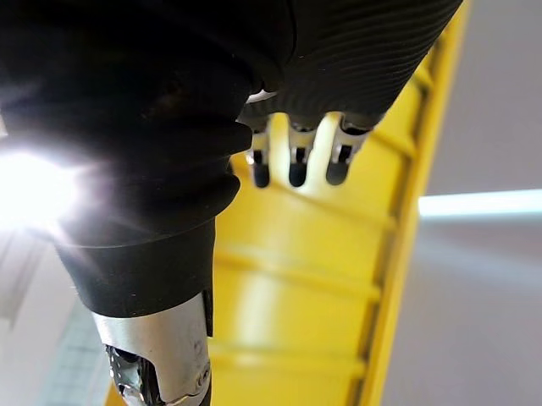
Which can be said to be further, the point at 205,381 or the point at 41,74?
the point at 205,381

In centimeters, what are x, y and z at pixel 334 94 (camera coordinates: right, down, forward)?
(2.3, -3.9, 8.3)

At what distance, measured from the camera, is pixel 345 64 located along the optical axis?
0.224ft

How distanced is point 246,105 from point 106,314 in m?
0.082

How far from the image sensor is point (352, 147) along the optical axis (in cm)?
14.5

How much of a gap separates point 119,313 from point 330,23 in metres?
0.090

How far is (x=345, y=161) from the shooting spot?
0.161 meters

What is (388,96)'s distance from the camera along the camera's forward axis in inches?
3.32

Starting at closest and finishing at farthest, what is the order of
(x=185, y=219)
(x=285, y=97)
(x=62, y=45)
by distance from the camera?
(x=62, y=45) → (x=185, y=219) → (x=285, y=97)

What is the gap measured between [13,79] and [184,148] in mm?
29

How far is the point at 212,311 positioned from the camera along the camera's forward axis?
8.9 centimetres

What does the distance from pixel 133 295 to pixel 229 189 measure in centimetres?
3.9

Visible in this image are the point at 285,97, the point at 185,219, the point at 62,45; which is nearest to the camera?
the point at 62,45

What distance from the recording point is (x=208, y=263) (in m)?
0.078

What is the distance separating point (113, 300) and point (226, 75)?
0.211 feet

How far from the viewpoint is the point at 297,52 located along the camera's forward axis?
65 millimetres

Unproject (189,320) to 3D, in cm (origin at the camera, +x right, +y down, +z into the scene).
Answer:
(-2.3, 3.3, 7.8)

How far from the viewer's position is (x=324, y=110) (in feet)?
0.309

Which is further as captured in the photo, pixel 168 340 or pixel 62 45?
pixel 168 340

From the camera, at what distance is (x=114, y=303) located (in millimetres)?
70

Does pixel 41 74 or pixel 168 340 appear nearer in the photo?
pixel 41 74

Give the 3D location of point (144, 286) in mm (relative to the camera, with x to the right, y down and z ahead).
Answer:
(-32, 20, 69)
